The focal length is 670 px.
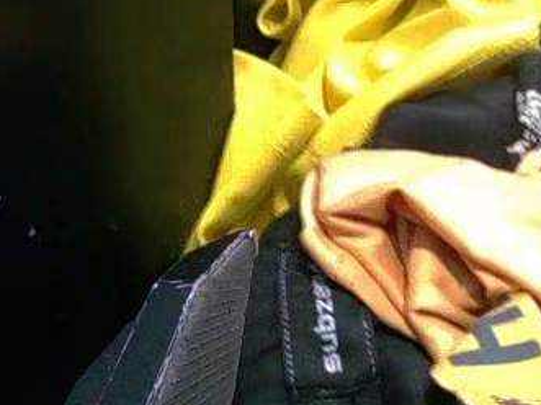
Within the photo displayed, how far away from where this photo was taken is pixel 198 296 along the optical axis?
8.9cm

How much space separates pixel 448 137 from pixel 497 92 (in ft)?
0.099

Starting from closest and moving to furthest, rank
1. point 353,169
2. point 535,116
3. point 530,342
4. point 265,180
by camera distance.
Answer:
point 530,342
point 353,169
point 535,116
point 265,180

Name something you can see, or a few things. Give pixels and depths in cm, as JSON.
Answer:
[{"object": "orange shirt", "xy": [527, 270], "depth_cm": 15.3}]

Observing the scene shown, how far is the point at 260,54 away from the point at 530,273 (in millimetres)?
187

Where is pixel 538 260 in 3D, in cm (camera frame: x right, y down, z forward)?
(6.4, 1.4, 15.4)

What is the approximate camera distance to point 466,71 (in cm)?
22.4

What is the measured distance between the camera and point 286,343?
159 mm

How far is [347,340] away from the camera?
0.155 meters

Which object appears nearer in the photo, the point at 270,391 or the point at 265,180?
the point at 270,391

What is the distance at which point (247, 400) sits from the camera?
15.6 cm

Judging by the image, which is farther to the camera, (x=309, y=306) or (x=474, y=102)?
(x=474, y=102)

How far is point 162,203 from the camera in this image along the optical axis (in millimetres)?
248

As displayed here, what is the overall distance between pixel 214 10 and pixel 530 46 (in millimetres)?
114

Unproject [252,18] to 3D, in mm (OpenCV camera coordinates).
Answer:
(-8, -83, 301)

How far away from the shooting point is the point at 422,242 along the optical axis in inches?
6.44

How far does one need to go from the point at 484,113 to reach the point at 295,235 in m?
0.082

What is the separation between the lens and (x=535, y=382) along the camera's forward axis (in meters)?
0.132
